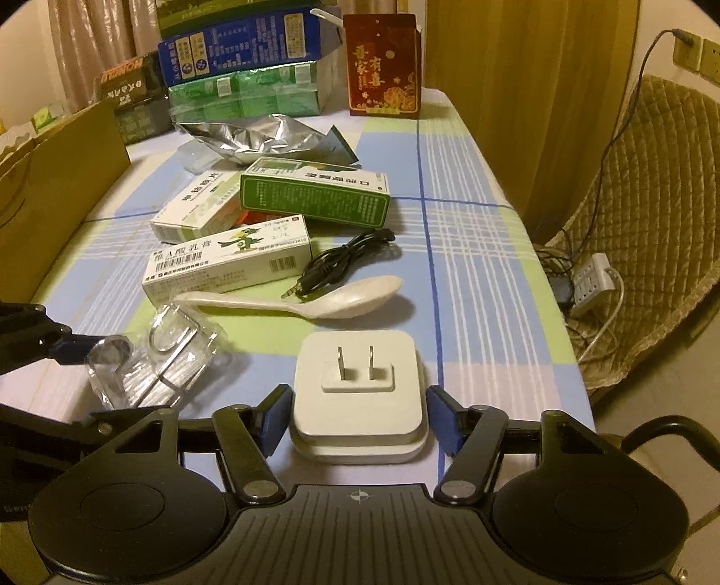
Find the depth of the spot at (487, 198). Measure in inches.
Roughly 11.8 in from the viewpoint.
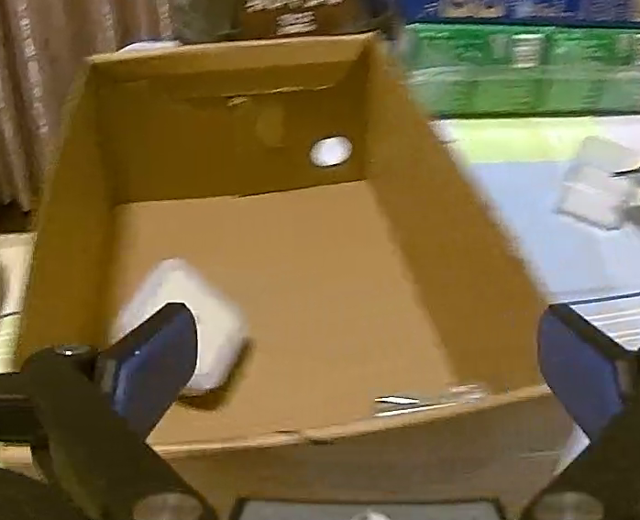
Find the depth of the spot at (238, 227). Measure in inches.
Roughly 20.1 in from the viewpoint.
